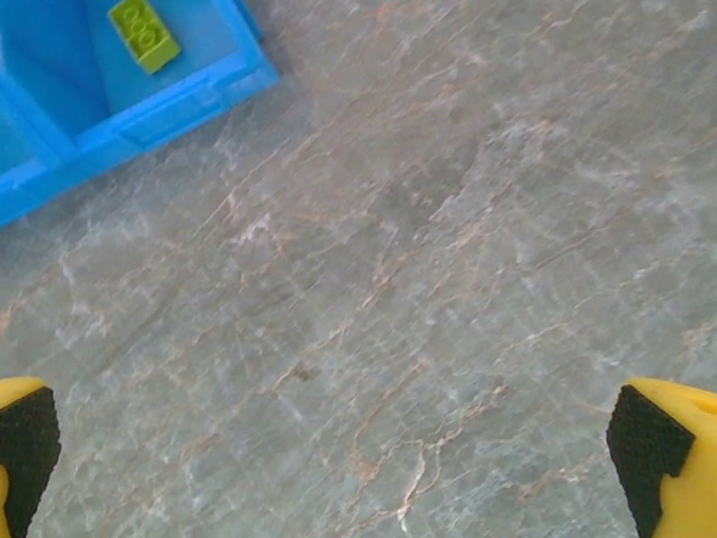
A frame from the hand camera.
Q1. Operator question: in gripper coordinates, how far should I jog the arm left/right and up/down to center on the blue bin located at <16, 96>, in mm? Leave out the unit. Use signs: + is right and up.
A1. (-194, -24)

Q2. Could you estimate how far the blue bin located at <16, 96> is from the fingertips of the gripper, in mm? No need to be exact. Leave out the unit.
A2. 331

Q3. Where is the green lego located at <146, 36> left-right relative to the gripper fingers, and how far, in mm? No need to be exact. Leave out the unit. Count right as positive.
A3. -143

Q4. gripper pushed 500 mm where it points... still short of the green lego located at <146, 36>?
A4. no

